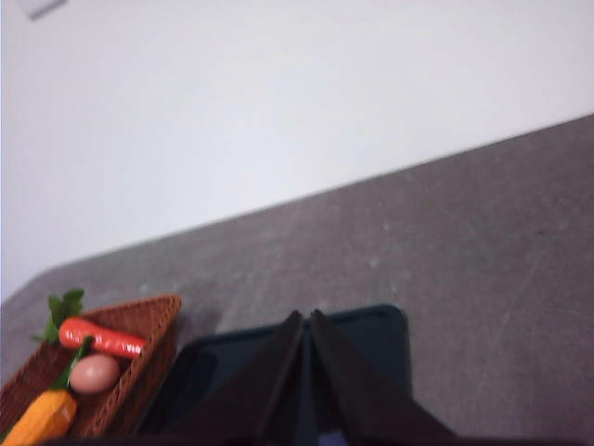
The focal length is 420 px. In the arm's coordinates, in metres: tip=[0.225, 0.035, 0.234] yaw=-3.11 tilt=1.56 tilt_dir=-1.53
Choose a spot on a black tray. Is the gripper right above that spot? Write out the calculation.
Black tray: at (372, 345)
Going straight down, the gripper lands: below the image
Offset right in the image ≈ -0.015 m
Offset up in the image ≈ 0.234 m
Image right, in the arm's axes = (cos(yaw), sin(yaw)) = (cos(-3.11), sin(-3.11)) = (-1.000, -0.032)
Image up, in the arm's axes = (-sin(yaw), cos(yaw)) = (0.032, -1.000)
Move = offset right × image right + offset up × image up = -0.015 × (-1.000, -0.032) + 0.234 × (0.032, -1.000) = (0.022, -0.234) m
Goal = tip + move = (0.225, 0.035) + (0.022, -0.234) = (0.247, -0.199) m
Distance to move = √(0.022² + (-0.234)²) = 0.235 m
Lined up (within 0.02 m)? 0.235 ≥ 0.02, so no
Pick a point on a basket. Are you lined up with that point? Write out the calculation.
Basket: at (140, 358)
Going straight down, the gripper lands: below the image
Offset right in the image ≈ -0.239 m
Offset up in the image ≈ 0.244 m
Image right, in the arm's axes = (cos(yaw), sin(yaw)) = (cos(-3.11), sin(-3.11)) = (-1.000, -0.032)
Image up, in the arm's axes = (-sin(yaw), cos(yaw)) = (0.032, -1.000)
Move = offset right × image right + offset up × image up = -0.239 × (-1.000, -0.032) + 0.244 × (0.032, -1.000) = (0.247, -0.236) m
Goal = tip + move = (0.225, 0.035) + (0.247, -0.236) = (0.472, -0.201) m
Distance to move = √(0.247² + (-0.236)²) = 0.342 m
Lined up (within 0.02 m)? 0.342 ≥ 0.02, so no
